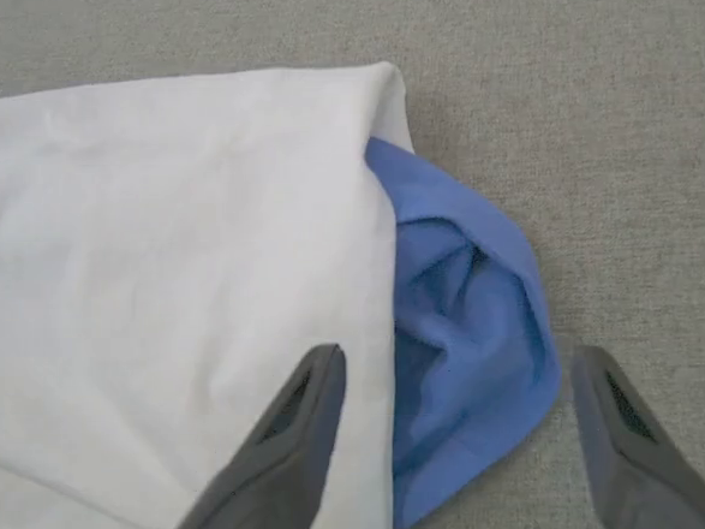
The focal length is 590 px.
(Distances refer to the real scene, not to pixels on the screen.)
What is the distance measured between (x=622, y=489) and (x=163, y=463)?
0.136 meters

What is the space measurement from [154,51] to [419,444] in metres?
0.258

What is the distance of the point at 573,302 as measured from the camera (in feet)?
0.564

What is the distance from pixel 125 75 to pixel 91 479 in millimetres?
213

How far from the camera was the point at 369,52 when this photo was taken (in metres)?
0.270

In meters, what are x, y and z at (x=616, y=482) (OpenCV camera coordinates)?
(0.038, 0.031, 0.078)

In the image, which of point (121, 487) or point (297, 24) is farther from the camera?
point (297, 24)

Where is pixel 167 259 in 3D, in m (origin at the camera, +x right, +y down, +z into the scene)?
(-0.057, -0.001, 0.202)

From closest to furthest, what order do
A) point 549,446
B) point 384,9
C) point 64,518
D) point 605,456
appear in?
point 605,456 → point 549,446 → point 64,518 → point 384,9

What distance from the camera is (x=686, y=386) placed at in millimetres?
149

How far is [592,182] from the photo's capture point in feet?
0.623

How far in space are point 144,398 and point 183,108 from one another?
104 mm

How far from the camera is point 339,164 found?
18.8 cm

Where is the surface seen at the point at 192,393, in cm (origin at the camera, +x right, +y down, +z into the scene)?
(-4.5, 3.7, 17.9)

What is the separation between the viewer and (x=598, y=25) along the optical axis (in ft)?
0.759

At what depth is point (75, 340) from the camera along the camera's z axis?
20.5cm

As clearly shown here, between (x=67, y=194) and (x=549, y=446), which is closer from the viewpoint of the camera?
(x=549, y=446)

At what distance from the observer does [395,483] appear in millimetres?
168

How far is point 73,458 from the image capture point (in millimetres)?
192

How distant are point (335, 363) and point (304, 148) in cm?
10.8

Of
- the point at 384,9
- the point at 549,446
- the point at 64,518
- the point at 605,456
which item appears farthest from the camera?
the point at 384,9

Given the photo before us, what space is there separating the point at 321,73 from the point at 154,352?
110 mm

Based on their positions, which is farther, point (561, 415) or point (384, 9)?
point (384, 9)
